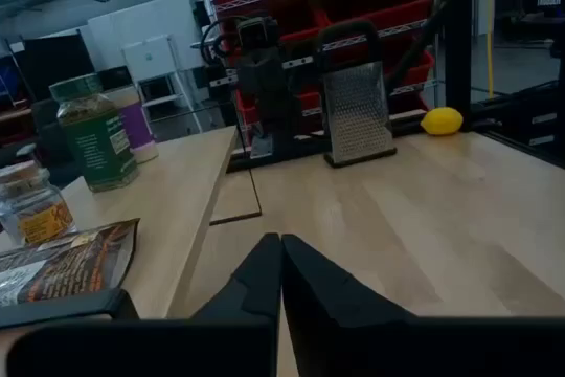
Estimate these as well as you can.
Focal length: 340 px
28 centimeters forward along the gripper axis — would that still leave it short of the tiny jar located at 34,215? no
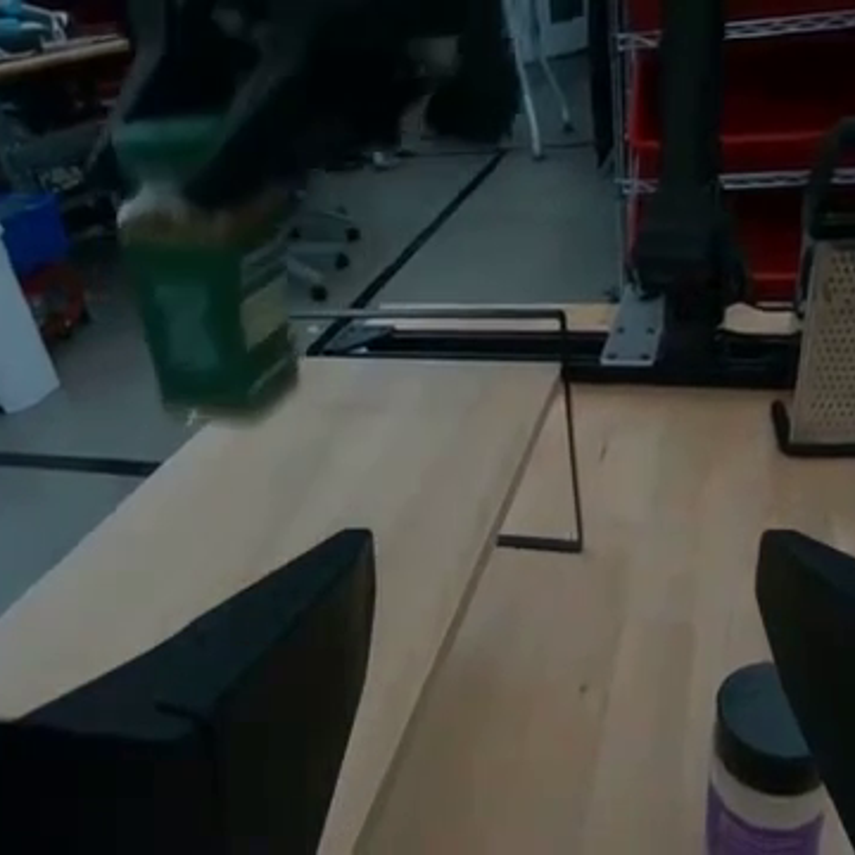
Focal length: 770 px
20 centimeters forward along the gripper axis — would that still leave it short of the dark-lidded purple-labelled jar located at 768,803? no
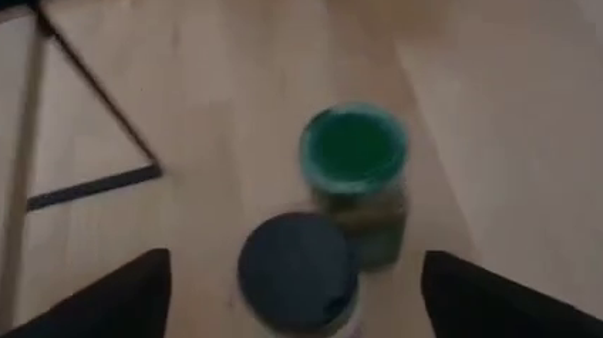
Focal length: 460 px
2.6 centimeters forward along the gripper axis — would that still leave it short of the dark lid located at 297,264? yes
